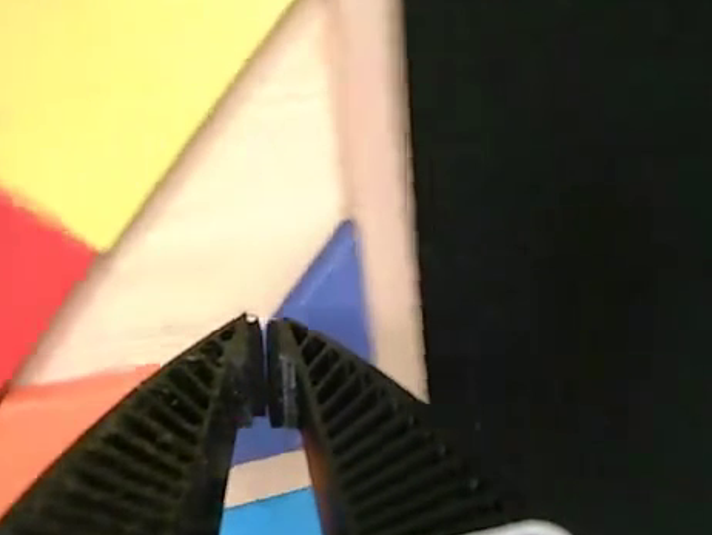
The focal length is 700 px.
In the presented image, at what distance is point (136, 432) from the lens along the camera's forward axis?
0.322ft

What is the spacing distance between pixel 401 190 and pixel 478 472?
0.075 m

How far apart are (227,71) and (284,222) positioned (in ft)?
0.110

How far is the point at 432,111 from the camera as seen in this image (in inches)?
5.92

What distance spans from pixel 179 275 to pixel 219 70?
4.3 cm

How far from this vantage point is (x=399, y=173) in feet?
0.500

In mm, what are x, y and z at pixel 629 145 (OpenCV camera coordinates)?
(63, -28, 164)

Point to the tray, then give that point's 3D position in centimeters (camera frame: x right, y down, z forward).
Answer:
(372, 117), at (0.3, -3.2, 14.8)

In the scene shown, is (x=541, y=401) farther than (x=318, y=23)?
Yes

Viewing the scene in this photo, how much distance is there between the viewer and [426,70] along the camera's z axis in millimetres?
148

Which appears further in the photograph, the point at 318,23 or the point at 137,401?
the point at 318,23

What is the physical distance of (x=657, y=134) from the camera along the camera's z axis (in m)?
0.165

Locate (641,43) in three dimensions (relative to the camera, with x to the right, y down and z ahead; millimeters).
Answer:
(63, -50, 158)

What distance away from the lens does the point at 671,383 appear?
0.615 feet

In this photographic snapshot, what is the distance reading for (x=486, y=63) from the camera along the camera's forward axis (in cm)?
15.0

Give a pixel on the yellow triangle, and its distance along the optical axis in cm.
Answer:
(104,71), 13.1 cm

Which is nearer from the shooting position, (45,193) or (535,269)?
(45,193)

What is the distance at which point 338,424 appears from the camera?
102 millimetres

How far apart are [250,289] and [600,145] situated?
86mm
